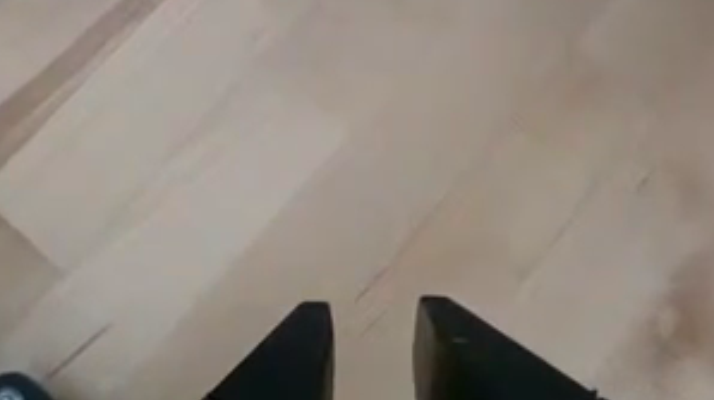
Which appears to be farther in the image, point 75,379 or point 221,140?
point 221,140

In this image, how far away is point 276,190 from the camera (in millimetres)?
316

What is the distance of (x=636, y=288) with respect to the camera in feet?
1.11

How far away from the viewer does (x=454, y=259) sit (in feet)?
1.07

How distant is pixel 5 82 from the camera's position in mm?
303

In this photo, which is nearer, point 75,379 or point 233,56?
point 75,379

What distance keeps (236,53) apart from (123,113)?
0.173ft

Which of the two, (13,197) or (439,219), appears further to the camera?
(439,219)

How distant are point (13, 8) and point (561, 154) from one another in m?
0.24

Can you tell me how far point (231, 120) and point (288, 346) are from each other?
0.777 feet

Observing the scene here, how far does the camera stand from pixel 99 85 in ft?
1.01

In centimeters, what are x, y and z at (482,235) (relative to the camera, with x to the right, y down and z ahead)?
(5.1, 1.5, 32.9)

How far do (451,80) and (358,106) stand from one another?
0.04 meters

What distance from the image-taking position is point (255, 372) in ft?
0.27

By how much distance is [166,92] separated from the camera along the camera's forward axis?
31.4 centimetres

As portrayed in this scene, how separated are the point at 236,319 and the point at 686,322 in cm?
18.9

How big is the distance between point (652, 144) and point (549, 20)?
2.75 inches

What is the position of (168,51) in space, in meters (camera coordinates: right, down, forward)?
(-0.079, -0.062, 0.316)

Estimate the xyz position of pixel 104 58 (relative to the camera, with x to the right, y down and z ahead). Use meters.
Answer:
(-0.104, -0.058, 0.311)

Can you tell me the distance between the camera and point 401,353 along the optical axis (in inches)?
3.61

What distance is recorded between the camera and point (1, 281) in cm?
29.2
